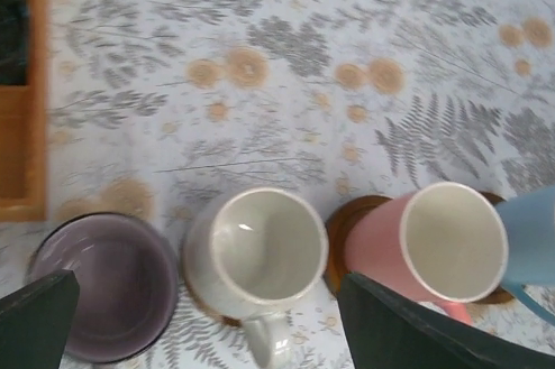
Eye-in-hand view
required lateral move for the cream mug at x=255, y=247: Right.
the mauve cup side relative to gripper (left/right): Left.
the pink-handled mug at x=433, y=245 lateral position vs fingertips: 7.1 in to the right.
